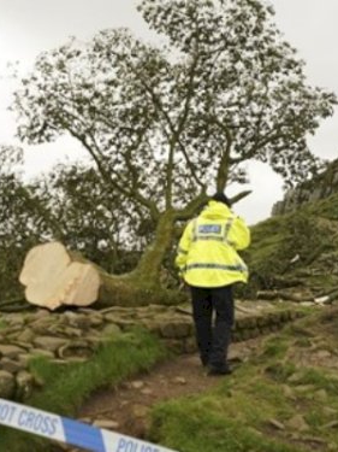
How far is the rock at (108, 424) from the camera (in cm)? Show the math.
Edges: (93, 422), (119, 426)
True size ~ 29.1 cm
Size in the image = sqrt((119 - 93)**2 + (426 - 422)**2) = 26 px
Focal length ~ 590 px
Depth = focal length * true size / size in the image = 590 * 29.1 / 26 = 660.3 cm
